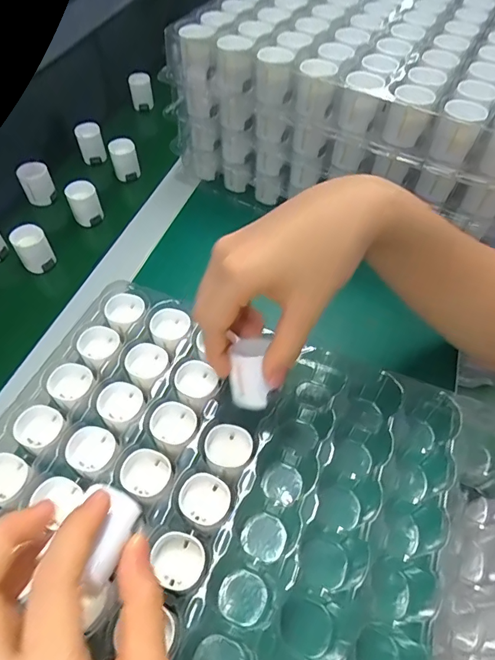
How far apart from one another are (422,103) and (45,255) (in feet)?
1.17

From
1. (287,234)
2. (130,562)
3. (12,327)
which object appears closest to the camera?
(130,562)

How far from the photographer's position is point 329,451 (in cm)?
28.0

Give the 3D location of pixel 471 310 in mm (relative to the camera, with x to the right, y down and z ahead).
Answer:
(150, -13, 291)

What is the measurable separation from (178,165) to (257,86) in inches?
5.50

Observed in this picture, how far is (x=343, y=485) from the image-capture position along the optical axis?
11.96 inches

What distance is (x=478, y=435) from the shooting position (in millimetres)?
330

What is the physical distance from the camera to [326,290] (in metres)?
0.24

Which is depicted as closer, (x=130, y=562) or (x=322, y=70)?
(x=130, y=562)

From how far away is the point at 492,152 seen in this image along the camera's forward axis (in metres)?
0.33

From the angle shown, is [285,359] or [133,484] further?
[133,484]

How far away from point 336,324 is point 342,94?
7.48 inches

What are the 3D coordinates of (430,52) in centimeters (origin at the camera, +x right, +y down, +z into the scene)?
(15.9, -24.1, 37.9)

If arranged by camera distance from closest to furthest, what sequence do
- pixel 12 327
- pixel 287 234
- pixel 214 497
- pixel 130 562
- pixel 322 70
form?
pixel 130 562, pixel 287 234, pixel 214 497, pixel 322 70, pixel 12 327

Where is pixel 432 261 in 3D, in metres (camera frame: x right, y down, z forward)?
(0.110, -0.040, 0.258)

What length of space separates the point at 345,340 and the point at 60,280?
301 millimetres

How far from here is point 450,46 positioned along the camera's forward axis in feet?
1.28

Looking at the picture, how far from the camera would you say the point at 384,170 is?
36.9 centimetres

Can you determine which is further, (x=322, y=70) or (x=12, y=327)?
(x=12, y=327)

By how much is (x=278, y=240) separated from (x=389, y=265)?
7.5 centimetres

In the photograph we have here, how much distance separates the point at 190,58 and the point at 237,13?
71 millimetres

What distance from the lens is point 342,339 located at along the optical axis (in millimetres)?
405

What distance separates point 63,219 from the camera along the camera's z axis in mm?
493
